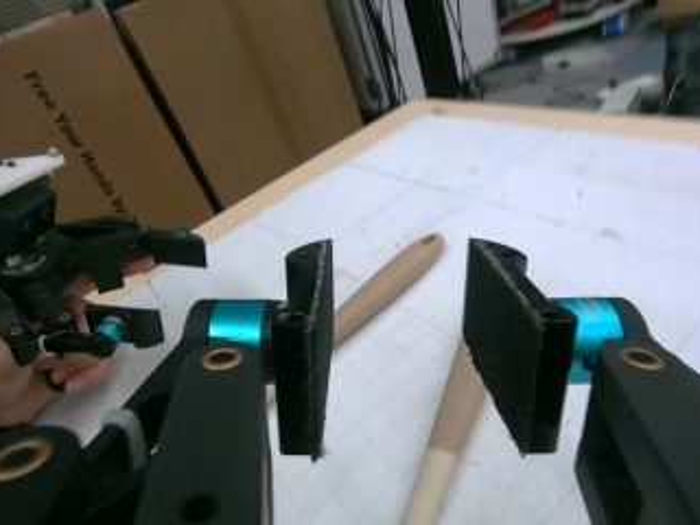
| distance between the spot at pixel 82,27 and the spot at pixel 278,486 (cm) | 186.4 |
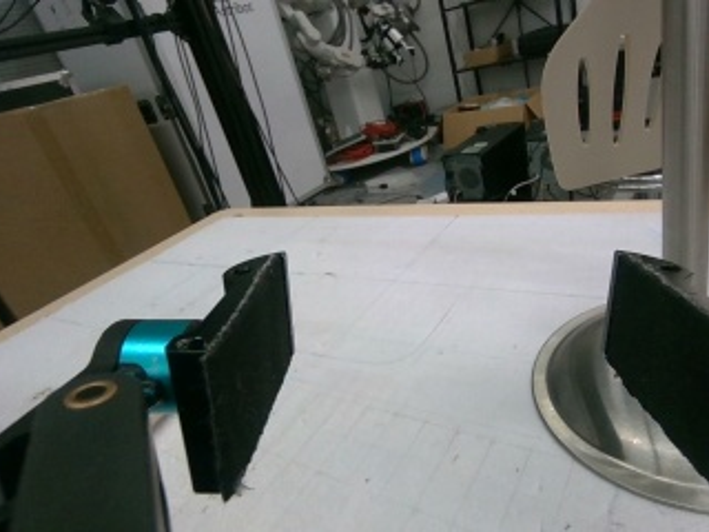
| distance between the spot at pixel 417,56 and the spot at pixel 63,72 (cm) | 210.9 |
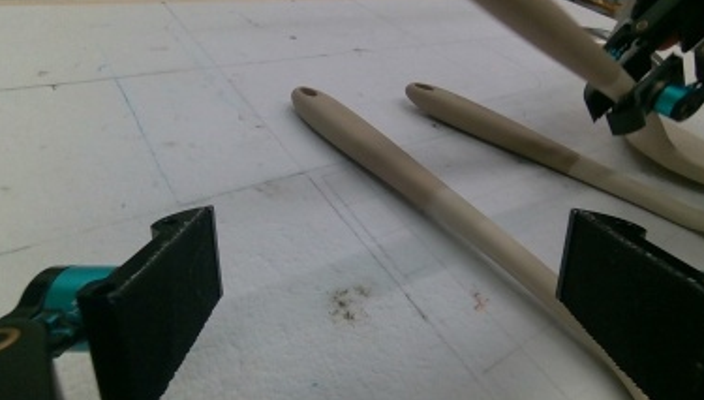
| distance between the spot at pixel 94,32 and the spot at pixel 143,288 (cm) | 30.0 |
